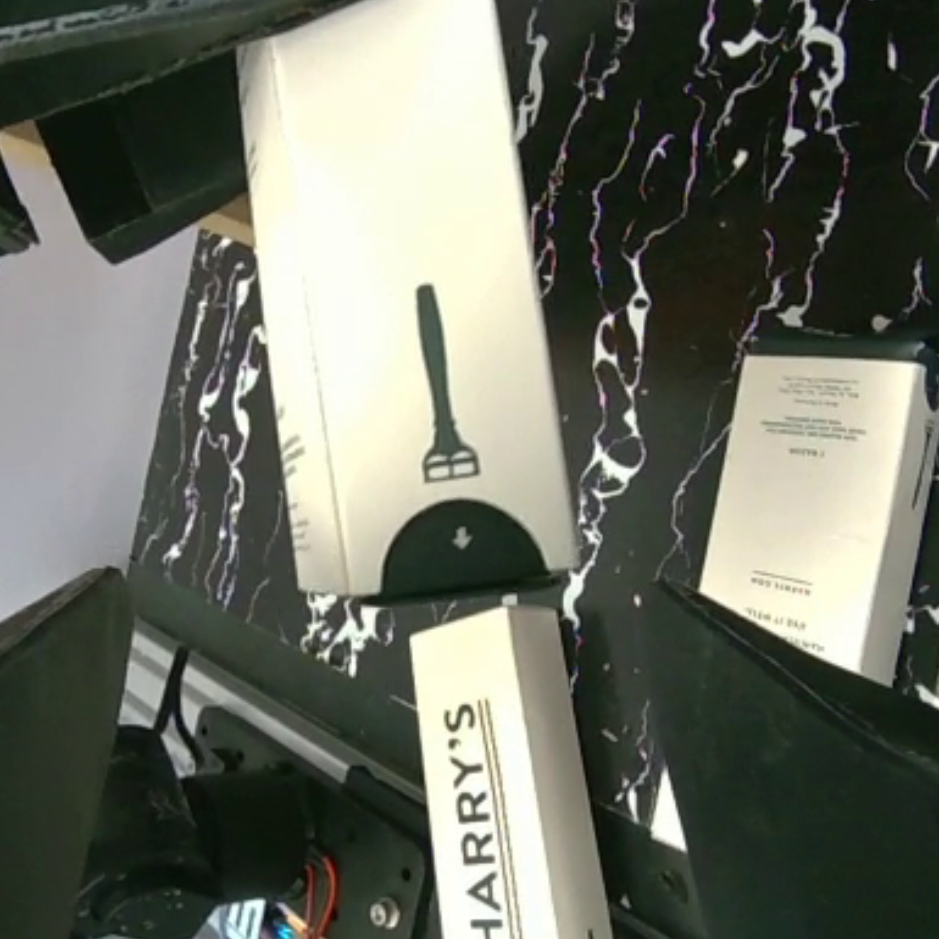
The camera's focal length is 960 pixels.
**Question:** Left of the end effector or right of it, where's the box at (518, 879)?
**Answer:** right

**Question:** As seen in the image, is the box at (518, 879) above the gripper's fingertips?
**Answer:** No.

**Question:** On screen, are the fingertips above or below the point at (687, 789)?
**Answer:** The fingertips appear above the point at (687, 789) in the photo.

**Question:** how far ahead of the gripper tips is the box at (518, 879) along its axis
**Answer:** The box at (518, 879) is 1.4 in ahead.

